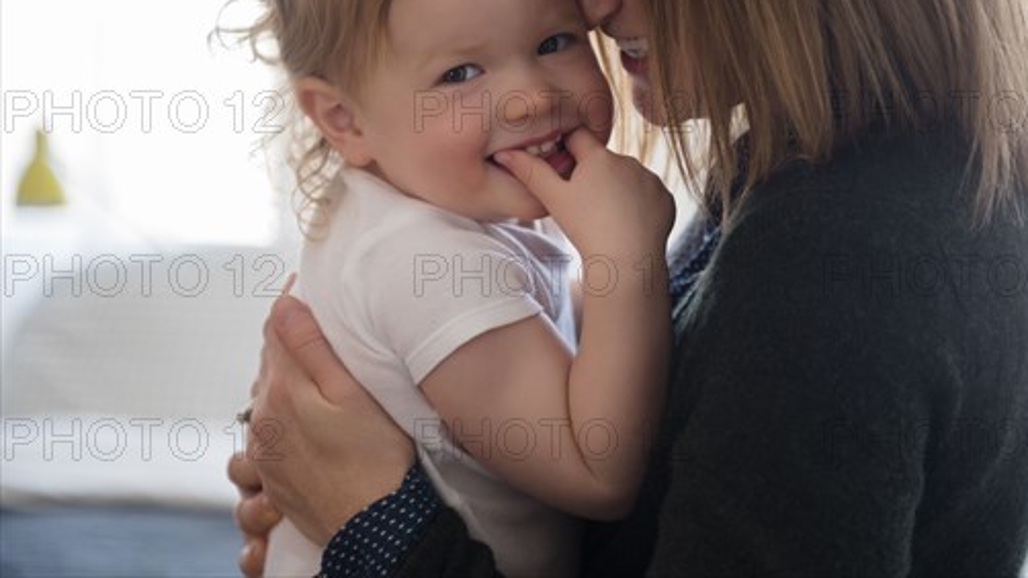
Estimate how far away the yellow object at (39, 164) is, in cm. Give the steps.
Edges: (40, 128), (40, 208)
Real span ≈ 6.3 cm
Span in the image = 208 - 128 = 80 px
Focal length ≈ 2570 px
Distance from the camera = focal length * real span / span in the image = 2570 * 6.3 / 80 = 202.4 cm
